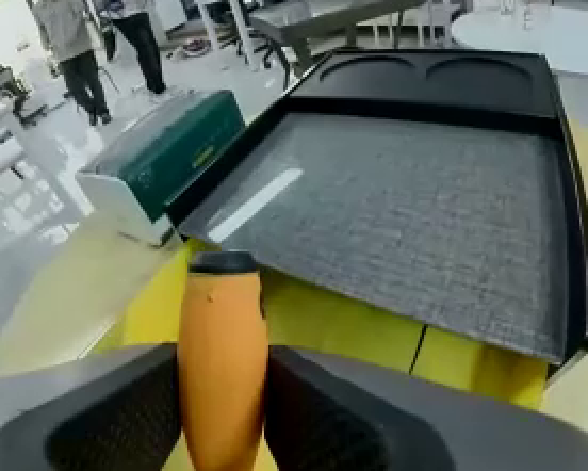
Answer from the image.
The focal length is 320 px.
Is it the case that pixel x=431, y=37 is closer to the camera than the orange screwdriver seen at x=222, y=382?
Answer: no
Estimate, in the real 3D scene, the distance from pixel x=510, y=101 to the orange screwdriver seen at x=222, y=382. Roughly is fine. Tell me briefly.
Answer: Close to 23 cm.
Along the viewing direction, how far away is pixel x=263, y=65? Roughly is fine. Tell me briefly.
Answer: Somewhere near 279 cm.
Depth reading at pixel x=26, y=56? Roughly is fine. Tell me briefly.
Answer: 390 cm or so.
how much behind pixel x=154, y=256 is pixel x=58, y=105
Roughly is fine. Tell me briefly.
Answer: Something like 401 cm.
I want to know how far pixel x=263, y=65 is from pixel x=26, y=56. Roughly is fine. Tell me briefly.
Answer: Best guess: 473 cm.
